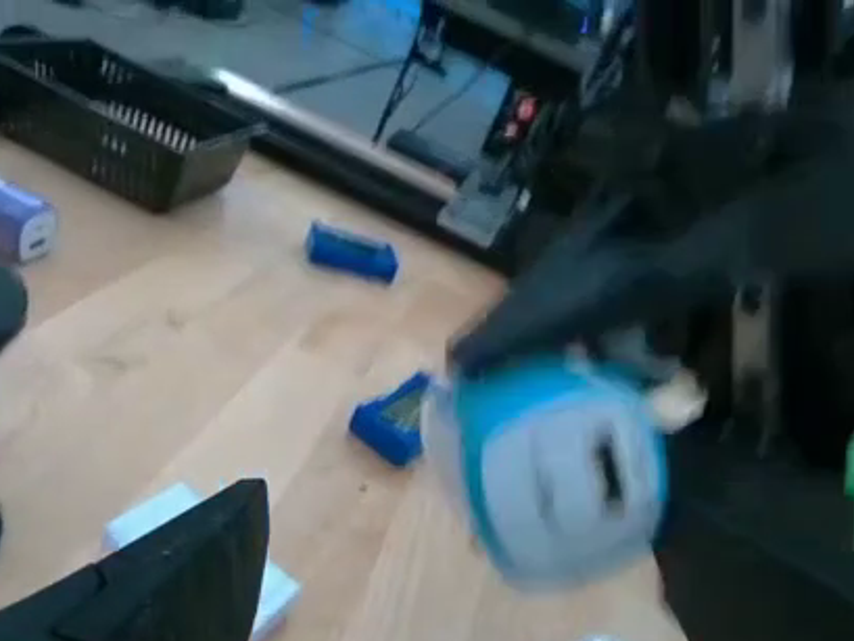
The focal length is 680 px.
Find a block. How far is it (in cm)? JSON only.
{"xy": [564, 470], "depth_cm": 9.6}
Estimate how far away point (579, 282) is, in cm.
12.1
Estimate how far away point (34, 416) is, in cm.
26.9
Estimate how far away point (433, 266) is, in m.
0.53
